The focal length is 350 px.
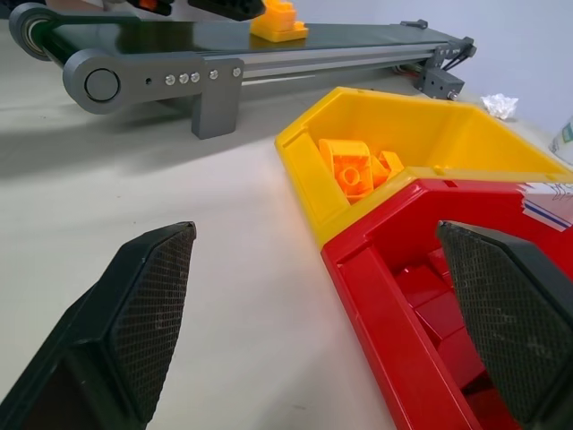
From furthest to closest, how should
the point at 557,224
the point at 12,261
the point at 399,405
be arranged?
1. the point at 557,224
2. the point at 12,261
3. the point at 399,405

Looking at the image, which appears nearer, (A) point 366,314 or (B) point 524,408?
(B) point 524,408

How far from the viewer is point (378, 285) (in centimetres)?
17.2

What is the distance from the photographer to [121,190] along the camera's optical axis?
0.772 feet

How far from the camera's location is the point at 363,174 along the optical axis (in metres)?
0.26

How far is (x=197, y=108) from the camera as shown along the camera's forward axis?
0.951ft

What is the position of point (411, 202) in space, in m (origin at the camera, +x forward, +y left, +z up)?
(0.177, -0.065, 0.006)

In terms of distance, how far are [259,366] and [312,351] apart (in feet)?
0.09

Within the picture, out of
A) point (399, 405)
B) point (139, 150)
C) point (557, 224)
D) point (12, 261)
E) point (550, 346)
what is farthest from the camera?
point (139, 150)

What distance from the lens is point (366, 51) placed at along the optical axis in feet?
1.47

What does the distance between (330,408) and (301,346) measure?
0.101ft

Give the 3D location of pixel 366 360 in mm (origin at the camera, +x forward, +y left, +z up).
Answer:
(177, -42, -73)

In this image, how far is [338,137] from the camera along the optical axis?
284 mm

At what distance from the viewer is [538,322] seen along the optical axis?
63 millimetres

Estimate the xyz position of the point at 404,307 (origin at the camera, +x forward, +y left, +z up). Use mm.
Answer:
(159, -55, -42)

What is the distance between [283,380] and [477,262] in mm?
112

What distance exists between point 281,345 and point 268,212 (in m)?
0.10

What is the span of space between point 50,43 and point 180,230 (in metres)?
0.23

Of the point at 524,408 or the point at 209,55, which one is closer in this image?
the point at 524,408

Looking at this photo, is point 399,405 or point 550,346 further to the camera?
point 399,405

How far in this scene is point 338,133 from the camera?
0.28 meters

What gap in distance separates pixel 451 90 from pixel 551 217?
390 millimetres

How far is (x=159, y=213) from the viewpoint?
227mm
